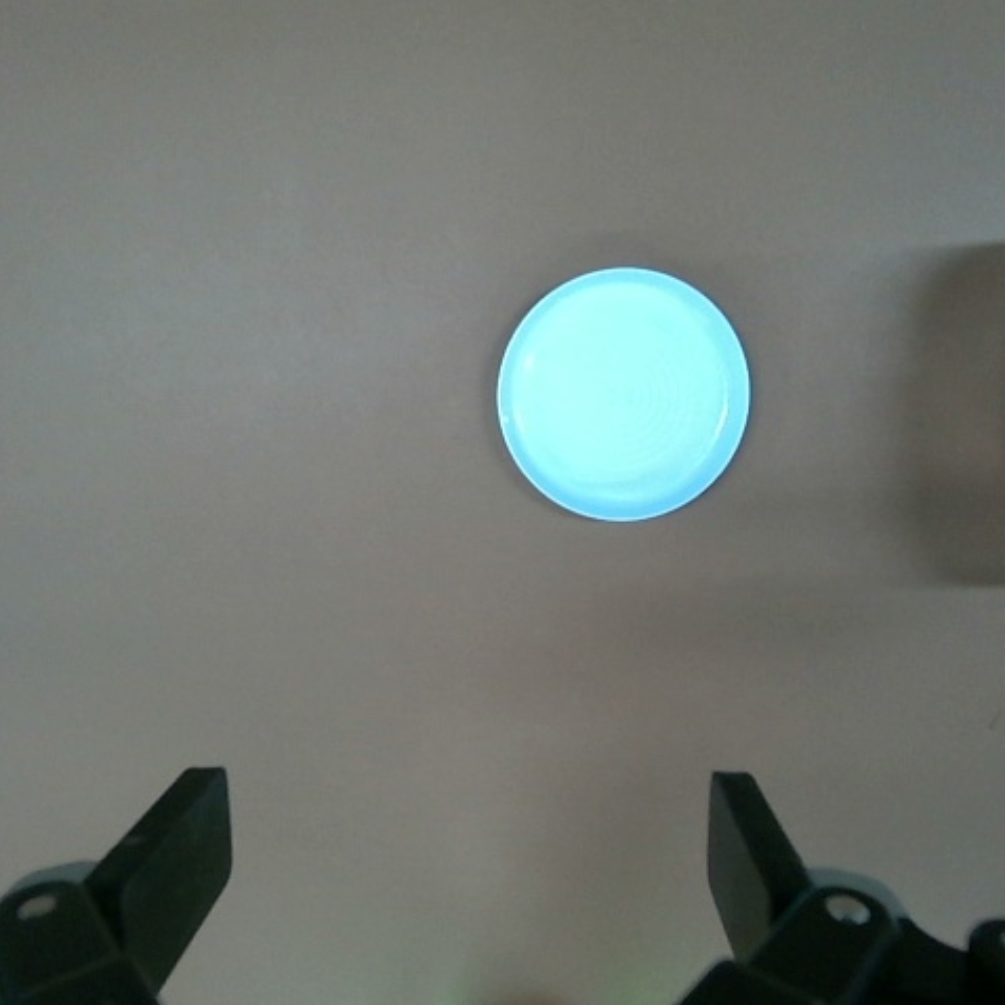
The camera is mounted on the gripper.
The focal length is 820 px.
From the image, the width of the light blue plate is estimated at 18.5 centimeters.
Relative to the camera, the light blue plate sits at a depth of 61.1 centimeters.
